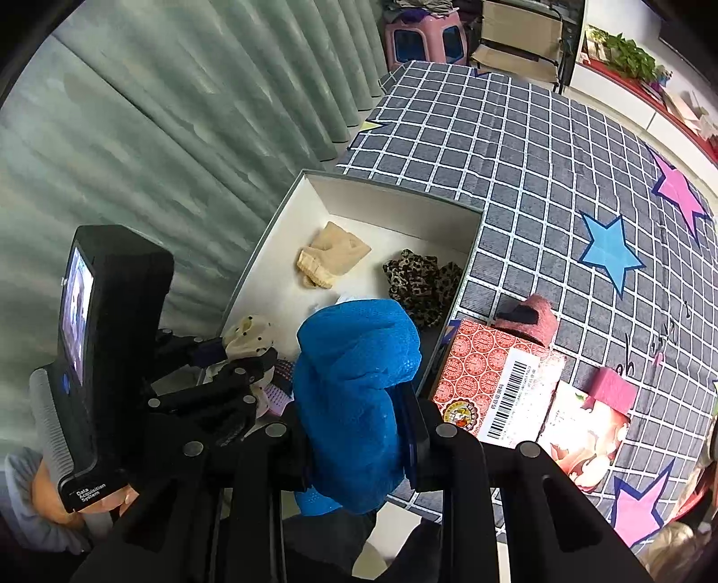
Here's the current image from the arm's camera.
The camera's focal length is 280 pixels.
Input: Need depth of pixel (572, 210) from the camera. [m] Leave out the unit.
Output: 0.292
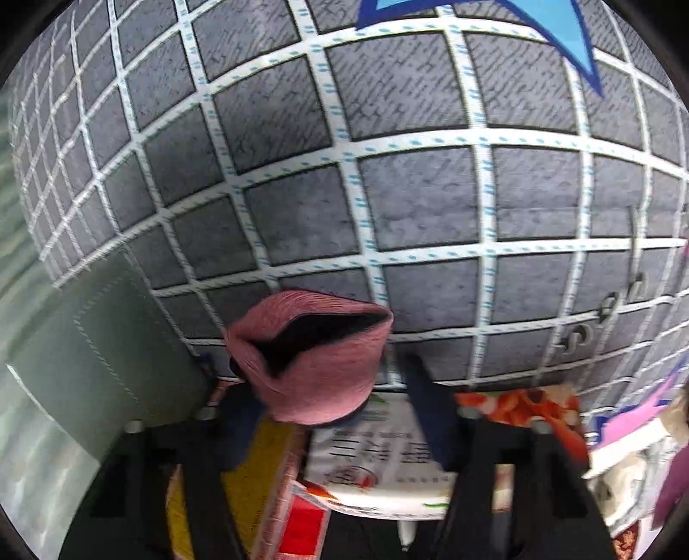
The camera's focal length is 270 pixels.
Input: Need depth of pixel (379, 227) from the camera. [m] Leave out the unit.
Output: 0.078
